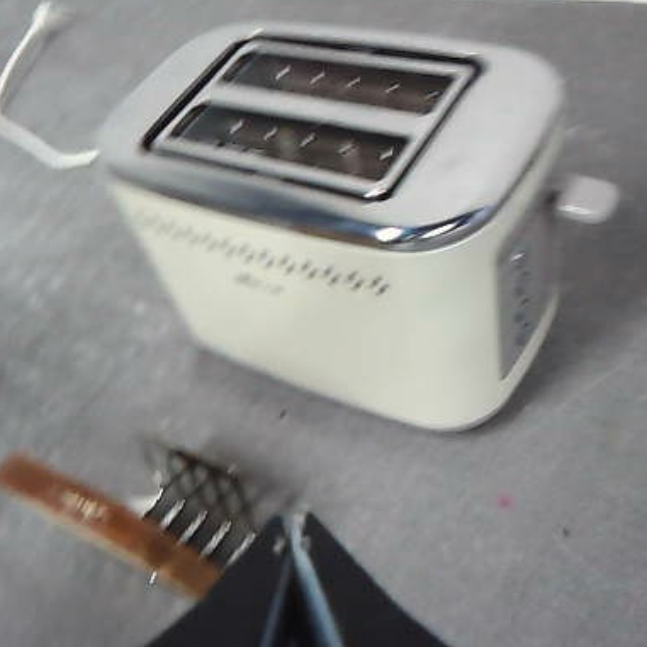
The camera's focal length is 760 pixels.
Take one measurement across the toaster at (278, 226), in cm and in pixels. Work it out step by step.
Real size ≈ 21.7 cm
Edges: (235, 358), (345, 28)
Size in the image = √((345 − 235)² + (358 − 28)²) = 348 px
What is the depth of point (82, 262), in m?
0.675
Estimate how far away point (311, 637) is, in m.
0.104
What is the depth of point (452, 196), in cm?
35.1
